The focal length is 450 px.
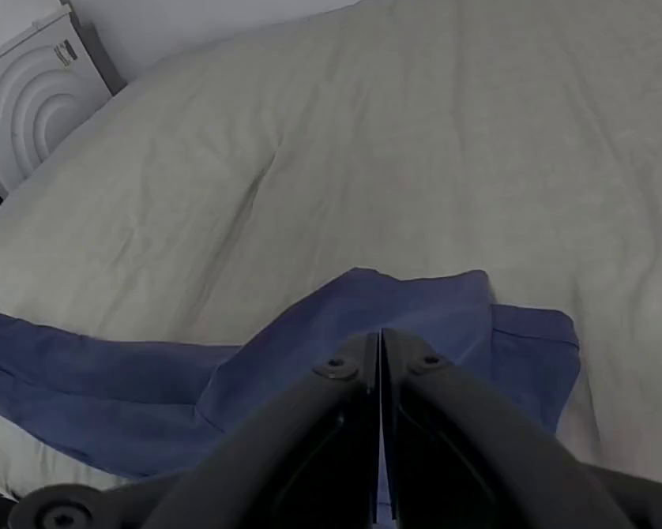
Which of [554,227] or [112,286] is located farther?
[112,286]

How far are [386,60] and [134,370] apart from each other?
0.553m

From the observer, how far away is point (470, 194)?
383 mm

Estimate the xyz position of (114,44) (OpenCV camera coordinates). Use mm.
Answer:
(-819, -741, 1391)

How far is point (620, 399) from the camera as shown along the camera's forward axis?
0.741ft

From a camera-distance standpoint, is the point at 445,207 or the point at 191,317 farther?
the point at 191,317

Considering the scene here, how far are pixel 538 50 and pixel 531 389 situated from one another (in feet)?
1.485

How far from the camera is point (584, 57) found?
44.0cm

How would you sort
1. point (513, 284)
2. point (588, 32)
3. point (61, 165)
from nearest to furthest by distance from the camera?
point (513, 284)
point (588, 32)
point (61, 165)

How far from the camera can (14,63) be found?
103.1 cm

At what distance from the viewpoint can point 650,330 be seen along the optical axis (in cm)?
23.9

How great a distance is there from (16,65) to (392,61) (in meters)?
1.140

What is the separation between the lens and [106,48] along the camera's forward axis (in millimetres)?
1413

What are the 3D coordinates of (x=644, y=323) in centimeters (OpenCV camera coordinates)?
(19.5, 5.0, 24.4)

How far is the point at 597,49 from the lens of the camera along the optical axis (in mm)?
438

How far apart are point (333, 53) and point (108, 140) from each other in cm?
54.2

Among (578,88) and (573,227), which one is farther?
(578,88)

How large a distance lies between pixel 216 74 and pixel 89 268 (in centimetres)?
57.4

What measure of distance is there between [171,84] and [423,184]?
0.873 meters

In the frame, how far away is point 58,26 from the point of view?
1168mm

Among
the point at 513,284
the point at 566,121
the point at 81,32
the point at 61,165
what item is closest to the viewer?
the point at 513,284

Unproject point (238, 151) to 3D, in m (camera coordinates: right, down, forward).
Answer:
(-0.133, -0.154, 0.613)

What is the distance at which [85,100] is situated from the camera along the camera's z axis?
1298 mm
